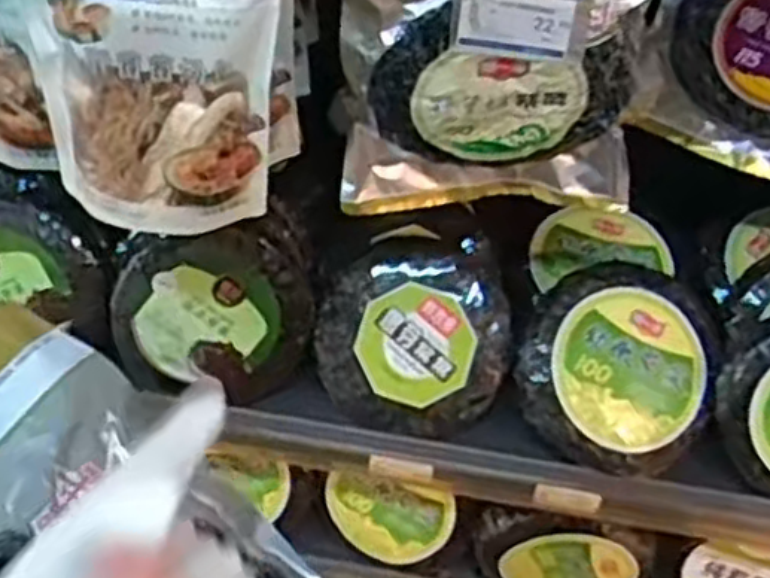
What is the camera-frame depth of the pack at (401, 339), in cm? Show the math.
Opposite edges: (438, 213), (438, 438)
Physical size across the line of sight ≈ 24.2 cm
Size in pixels = 438 - 213 = 225 px
Focal length ≈ 970 px
Depth = focal length * physical size / size in pixels = 970 * 24.2 / 225 = 104.3 cm
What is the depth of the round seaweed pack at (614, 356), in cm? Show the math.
Opposite edges: (616, 263), (614, 473)
Physical size across the line of sight ≈ 22.1 cm
Size in pixels = sqrt((616 - 614)^2 + (473 - 263)^2) = 210 px
Depth = focal length * physical size / size in pixels = 970 * 22.1 / 210 = 102.1 cm
